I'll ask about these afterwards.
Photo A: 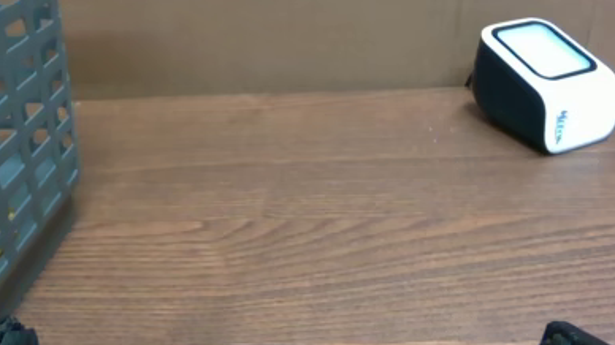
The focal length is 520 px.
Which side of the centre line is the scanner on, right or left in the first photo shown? right
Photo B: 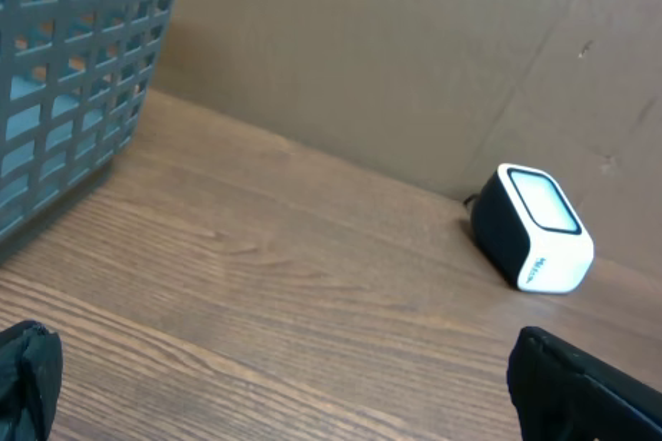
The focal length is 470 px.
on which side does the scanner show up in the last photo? right
